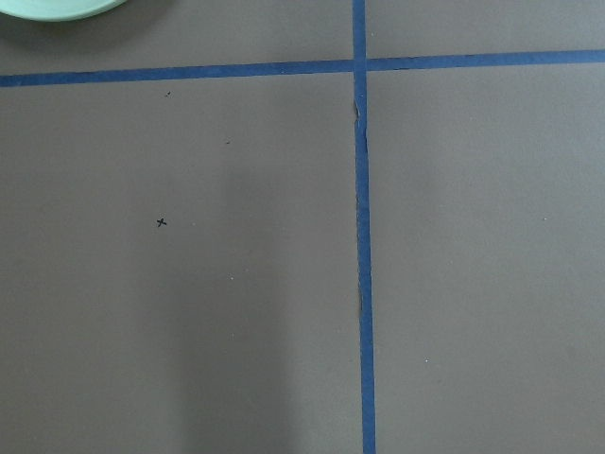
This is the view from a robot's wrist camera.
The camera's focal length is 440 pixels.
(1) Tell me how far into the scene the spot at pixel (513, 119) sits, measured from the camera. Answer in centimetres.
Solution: 35.4
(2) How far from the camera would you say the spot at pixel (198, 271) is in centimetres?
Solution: 36.3
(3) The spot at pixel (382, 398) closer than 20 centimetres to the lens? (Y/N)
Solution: N
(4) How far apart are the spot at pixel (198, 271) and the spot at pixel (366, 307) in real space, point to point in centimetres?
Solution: 14.2
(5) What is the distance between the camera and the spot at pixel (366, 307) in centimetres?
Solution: 35.6
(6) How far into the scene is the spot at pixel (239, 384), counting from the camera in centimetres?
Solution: 35.9
